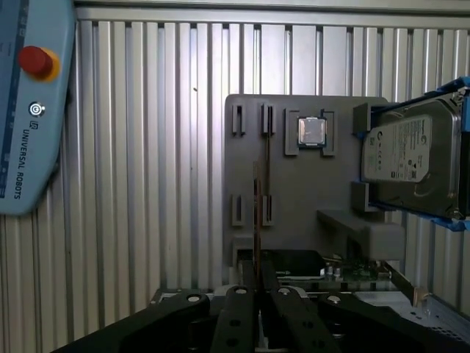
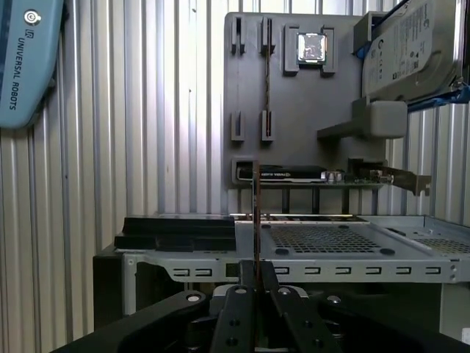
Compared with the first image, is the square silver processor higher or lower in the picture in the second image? higher
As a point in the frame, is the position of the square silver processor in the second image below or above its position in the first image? above
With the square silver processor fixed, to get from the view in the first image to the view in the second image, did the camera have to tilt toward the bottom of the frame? yes
